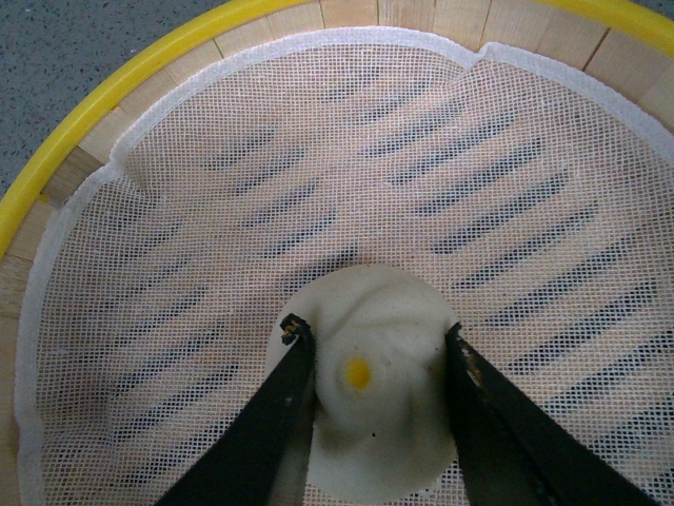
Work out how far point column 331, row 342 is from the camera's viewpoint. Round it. Approximately 9 centimeters.
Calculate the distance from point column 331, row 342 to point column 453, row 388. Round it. Approximately 3 centimeters.
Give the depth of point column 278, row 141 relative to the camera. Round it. Approximately 15 centimeters.
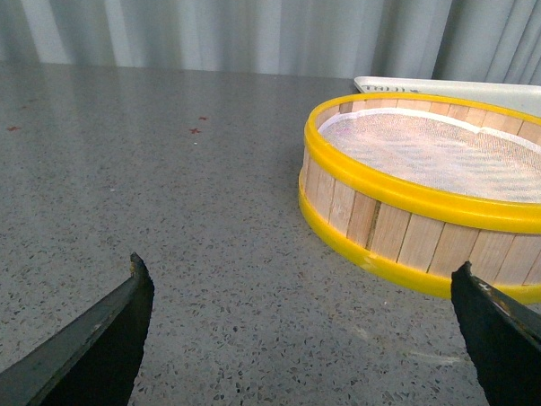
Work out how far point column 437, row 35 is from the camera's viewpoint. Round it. Approximately 68 centimeters.
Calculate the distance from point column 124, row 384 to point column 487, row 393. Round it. Approximately 9 centimeters.
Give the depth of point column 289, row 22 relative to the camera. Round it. Approximately 68 centimeters.
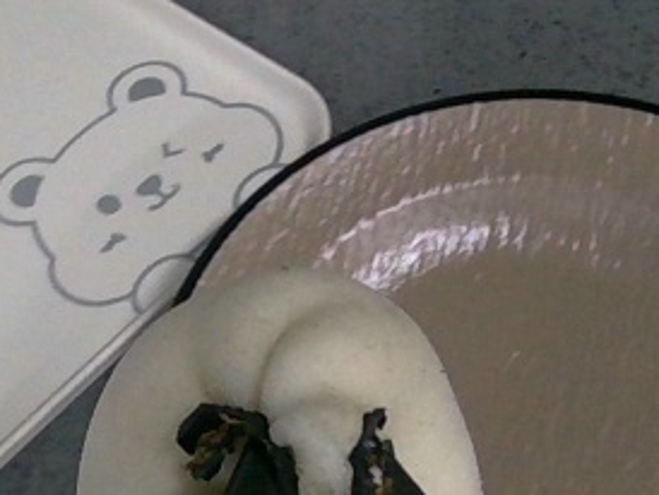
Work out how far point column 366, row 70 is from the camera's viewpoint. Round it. Approximately 41 centimeters.
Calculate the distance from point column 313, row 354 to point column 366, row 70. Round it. Approximately 32 centimeters.
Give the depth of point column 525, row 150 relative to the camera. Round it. Approximately 32 centimeters.
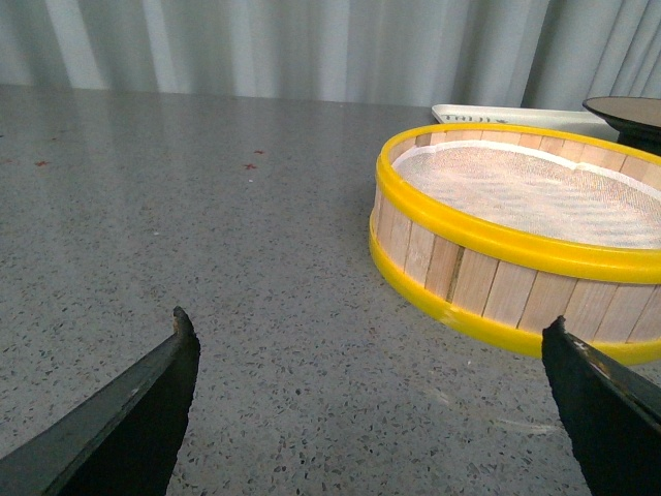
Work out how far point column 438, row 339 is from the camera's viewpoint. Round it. Approximately 22 centimeters.
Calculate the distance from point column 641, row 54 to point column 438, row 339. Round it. Approximately 72 centimeters.
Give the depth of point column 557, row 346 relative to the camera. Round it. Approximately 9 centimeters.
